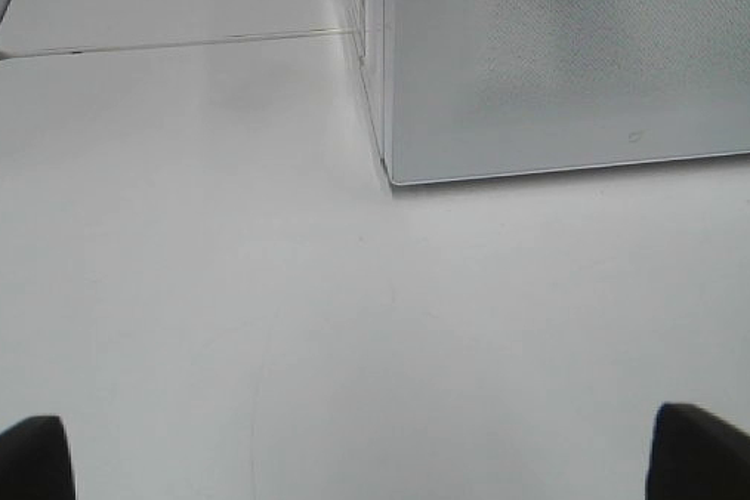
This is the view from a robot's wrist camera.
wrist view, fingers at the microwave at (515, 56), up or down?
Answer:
Up.
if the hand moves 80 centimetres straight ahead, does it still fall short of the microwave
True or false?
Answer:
False.
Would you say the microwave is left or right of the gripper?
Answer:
Right.
